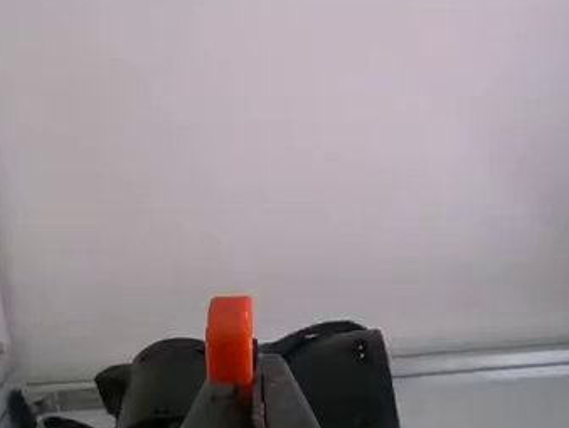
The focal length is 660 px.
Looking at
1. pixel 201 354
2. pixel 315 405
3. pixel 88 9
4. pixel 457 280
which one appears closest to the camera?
pixel 315 405

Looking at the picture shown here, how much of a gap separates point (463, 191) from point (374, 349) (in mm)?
717

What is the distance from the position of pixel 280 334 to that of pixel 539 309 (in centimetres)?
39.1

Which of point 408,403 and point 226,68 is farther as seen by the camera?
point 408,403

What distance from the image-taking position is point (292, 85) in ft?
3.014

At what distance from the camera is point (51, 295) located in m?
1.005

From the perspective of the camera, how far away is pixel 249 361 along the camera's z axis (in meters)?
0.086

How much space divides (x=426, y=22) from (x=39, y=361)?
2.550ft

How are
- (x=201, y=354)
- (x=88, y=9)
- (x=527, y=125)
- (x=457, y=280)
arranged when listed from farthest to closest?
1. (x=457, y=280)
2. (x=527, y=125)
3. (x=88, y=9)
4. (x=201, y=354)

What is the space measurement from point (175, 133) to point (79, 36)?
192mm

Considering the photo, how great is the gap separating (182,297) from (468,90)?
51.8 cm

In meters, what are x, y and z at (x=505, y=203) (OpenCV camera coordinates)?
(0.319, -0.017, 0.974)

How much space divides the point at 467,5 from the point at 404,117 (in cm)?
17.3

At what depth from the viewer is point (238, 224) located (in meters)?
0.978

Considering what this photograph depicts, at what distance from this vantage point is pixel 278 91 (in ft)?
3.021

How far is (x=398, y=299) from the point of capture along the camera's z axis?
101.7cm

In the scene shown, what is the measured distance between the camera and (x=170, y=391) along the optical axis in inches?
11.46

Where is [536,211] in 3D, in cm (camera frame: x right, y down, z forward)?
(36.4, -0.5, 97.8)

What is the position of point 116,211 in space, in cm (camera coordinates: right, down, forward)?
(-25.0, -0.4, 96.8)

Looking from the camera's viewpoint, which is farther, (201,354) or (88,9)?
(88,9)

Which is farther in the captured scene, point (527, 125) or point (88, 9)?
point (527, 125)

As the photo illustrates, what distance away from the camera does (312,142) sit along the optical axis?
94.4 centimetres

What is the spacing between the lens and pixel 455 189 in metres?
0.967
